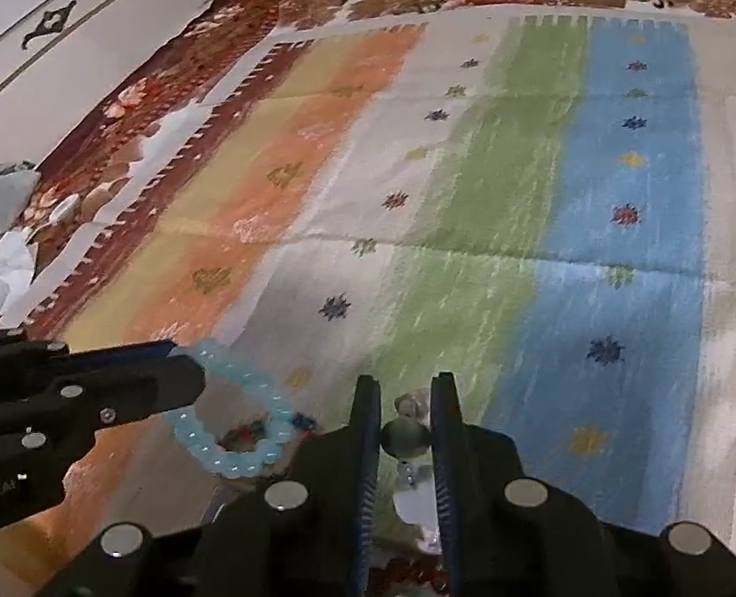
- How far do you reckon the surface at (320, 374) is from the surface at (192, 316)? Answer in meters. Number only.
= 0.144
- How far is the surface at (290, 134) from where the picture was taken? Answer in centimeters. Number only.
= 58.2
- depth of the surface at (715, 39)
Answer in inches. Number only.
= 18.4
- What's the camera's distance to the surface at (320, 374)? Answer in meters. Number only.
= 0.364
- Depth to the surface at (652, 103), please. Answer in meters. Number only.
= 0.428
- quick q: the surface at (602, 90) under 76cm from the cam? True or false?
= True.
